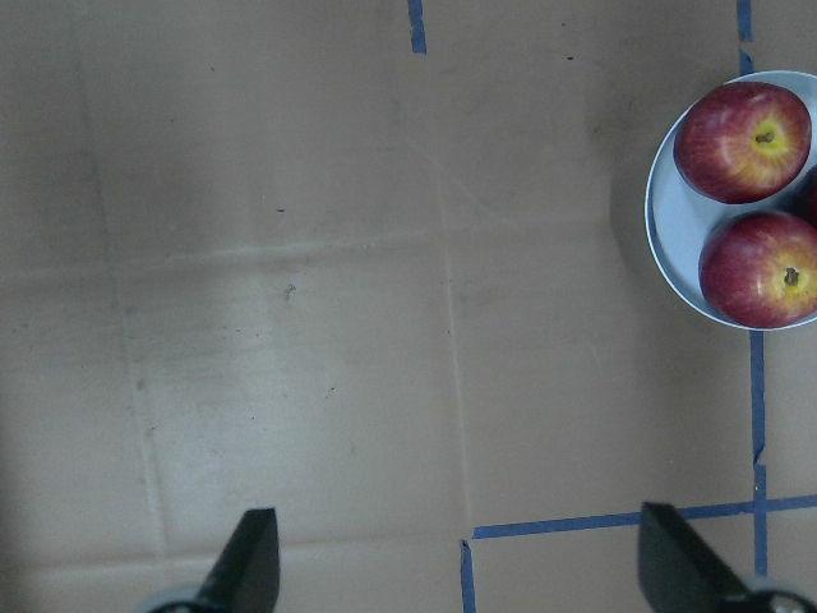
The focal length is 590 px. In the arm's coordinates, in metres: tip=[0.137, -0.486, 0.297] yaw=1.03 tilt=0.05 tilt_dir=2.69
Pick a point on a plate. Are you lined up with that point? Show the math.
Plate: pixel (679, 213)
Going straight down, the gripper lands at: (432, 362)
Gap right in the image ~ 0.184 m
Gap up in the image ~ 0.108 m
Image right, in the arm's axes = (cos(yaw), sin(yaw)) = (cos(1.03), sin(1.03)) = (0.515, 0.857)
Image up, in the arm's axes = (-sin(yaw), cos(yaw)) = (-0.857, 0.515)
Move = gap right * image right + gap up * image up = 0.184 * (0.515, 0.857) + 0.108 * (-0.857, 0.515) = (0.002, 0.213) m
Target = tip + move = (0.137, -0.486) + (0.002, 0.213) = (0.139, -0.273) m
Distance to move = sqrt(0.002**2 + 0.213**2) = 0.213 m
Lined up (within 0.02 m)? 0.213 >= 0.02, so no
